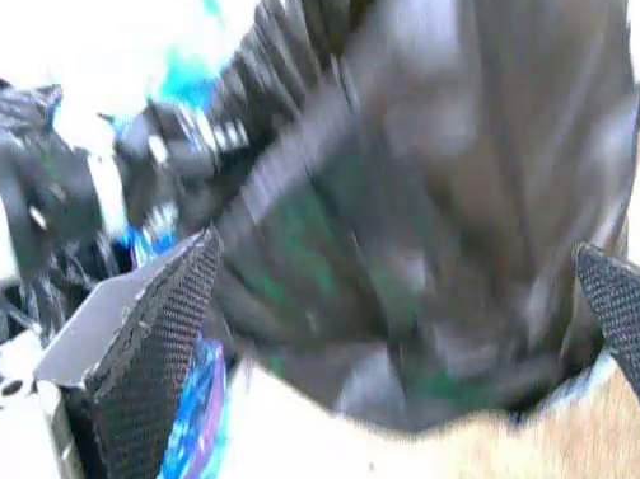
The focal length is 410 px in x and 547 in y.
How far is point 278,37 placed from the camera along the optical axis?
0.325m

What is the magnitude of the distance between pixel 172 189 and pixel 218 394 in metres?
0.423

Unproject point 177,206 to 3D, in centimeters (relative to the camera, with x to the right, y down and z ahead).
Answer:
(-9.7, -1.7, 28.5)

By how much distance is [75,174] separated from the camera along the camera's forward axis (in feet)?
0.842

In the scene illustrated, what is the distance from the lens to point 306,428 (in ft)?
1.941

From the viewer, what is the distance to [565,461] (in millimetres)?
381

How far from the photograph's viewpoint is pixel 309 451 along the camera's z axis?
0.569 metres

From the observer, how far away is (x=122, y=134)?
27.1 cm

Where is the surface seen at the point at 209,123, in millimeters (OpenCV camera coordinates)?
(-79, -62, 298)

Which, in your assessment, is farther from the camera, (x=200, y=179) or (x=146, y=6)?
(x=146, y=6)

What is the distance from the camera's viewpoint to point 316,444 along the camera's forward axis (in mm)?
568

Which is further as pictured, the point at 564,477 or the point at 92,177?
the point at 564,477

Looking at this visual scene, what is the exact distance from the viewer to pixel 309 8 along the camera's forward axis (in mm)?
320

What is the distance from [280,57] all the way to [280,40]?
0.010 meters

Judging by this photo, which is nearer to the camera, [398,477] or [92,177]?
[92,177]

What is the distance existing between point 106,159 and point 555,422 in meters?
0.436

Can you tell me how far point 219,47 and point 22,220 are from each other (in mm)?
506

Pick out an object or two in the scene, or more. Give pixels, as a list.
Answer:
- bag (449,187)
